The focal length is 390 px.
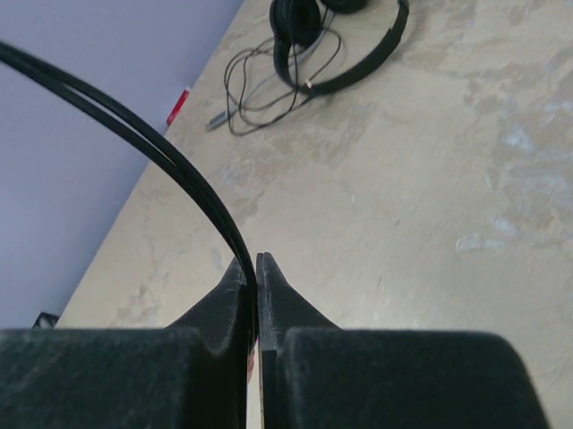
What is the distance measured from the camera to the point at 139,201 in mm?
626

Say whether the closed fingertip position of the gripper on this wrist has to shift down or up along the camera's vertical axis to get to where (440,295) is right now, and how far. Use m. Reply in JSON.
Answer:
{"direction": "down", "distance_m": 0.042}

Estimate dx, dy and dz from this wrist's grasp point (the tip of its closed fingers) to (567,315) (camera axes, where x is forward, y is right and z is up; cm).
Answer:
(9.9, 18.4, -4.4)

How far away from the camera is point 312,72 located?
494 millimetres

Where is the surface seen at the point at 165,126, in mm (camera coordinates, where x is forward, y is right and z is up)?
(709, -226, 163)

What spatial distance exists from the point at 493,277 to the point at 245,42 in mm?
523

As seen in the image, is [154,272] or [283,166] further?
[154,272]

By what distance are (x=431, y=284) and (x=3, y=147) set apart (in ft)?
2.00

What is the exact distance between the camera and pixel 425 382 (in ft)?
0.11

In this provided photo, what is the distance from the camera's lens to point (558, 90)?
0.31 m

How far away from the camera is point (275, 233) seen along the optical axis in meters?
0.42

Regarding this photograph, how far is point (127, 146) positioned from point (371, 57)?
17.82 inches

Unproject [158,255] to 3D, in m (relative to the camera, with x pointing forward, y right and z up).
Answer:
(0.528, -0.178, -0.057)

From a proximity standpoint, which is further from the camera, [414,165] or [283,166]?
[283,166]

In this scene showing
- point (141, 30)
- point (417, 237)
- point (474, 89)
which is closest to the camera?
point (417, 237)

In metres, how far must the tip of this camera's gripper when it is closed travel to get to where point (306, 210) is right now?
0.26

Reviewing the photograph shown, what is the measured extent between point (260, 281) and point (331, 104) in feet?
1.23

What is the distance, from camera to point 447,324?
11.16 inches

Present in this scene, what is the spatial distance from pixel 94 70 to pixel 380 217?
52.4 cm

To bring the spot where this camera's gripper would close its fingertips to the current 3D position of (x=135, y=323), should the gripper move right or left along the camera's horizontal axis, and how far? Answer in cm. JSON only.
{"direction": "left", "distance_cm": 18.6}

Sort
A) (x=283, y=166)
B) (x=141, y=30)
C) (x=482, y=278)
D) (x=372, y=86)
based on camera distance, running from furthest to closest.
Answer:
(x=141, y=30) → (x=283, y=166) → (x=372, y=86) → (x=482, y=278)

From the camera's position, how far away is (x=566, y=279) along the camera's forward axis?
25.6 centimetres

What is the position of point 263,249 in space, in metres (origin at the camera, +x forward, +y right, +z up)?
(0.418, -0.025, -0.038)

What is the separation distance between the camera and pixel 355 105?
0.43m

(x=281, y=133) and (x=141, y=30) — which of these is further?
(x=141, y=30)

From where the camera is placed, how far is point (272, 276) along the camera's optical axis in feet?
0.37

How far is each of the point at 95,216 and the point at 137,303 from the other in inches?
9.43
